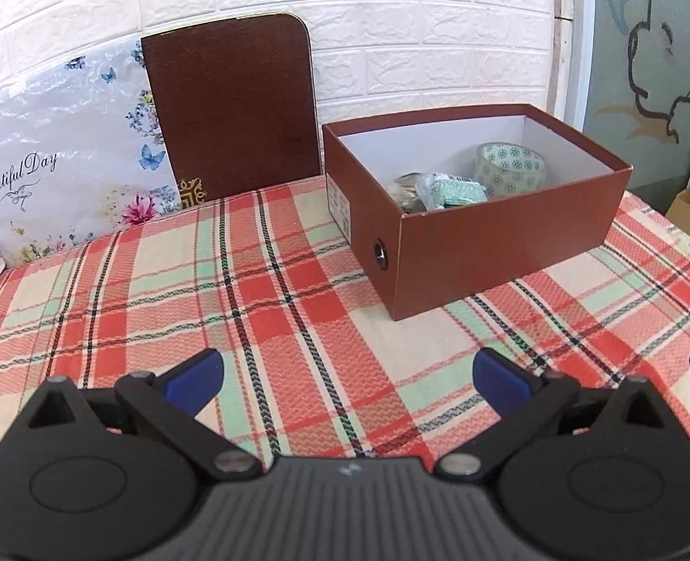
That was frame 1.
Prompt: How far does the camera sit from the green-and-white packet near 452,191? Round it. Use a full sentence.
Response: The depth at the green-and-white packet near 452,191 is 13 inches.

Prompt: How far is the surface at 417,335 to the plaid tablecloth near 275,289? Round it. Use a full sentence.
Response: A string stretched from the surface at 417,335 to the plaid tablecloth near 275,289 would measure 5 inches.

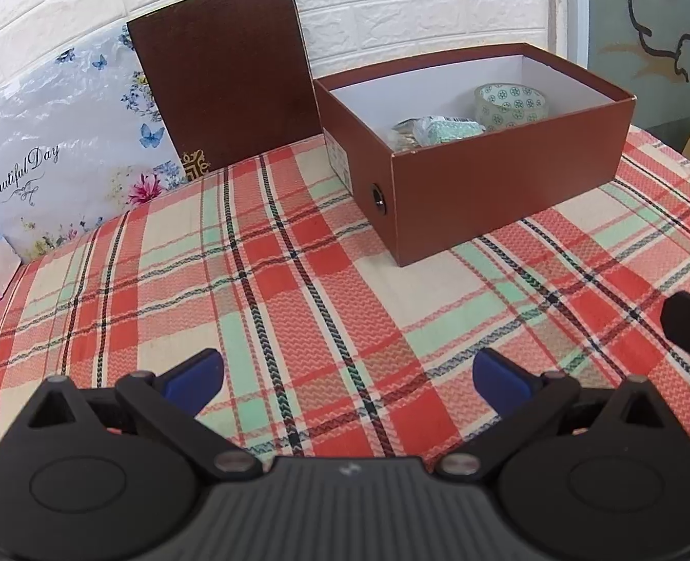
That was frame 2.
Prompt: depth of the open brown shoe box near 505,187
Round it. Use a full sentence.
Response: The estimated depth of the open brown shoe box near 505,187 from the camera is 11 inches.

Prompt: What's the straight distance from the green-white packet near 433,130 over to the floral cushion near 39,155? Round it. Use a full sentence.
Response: The distance from the green-white packet near 433,130 to the floral cushion near 39,155 is 19 inches.

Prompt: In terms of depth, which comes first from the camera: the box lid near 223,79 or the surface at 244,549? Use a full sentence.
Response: Out of the box lid near 223,79 and the surface at 244,549, closest to the camera is the surface at 244,549.

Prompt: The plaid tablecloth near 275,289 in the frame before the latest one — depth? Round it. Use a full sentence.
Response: The plaid tablecloth near 275,289 in the frame before the latest one is at a depth of 14 inches.

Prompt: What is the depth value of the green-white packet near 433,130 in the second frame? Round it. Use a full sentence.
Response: The green-white packet near 433,130 in the second frame lies at roughly 12 inches from the camera.

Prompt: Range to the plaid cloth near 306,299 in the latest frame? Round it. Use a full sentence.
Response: From where the picture was taken, the plaid cloth near 306,299 in the latest frame is about 12 inches away.

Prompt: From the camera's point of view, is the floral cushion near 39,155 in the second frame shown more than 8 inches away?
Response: yes

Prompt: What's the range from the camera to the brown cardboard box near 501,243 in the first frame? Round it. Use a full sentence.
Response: The brown cardboard box near 501,243 in the first frame is at a depth of 11 inches.

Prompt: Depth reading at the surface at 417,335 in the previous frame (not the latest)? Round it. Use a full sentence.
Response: The surface at 417,335 in the previous frame (not the latest) appears at a camera distance of 12 inches.

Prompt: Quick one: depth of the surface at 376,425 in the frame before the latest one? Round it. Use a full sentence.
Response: The distance from the camera to the surface at 376,425 in the frame before the latest one is 9 inches.

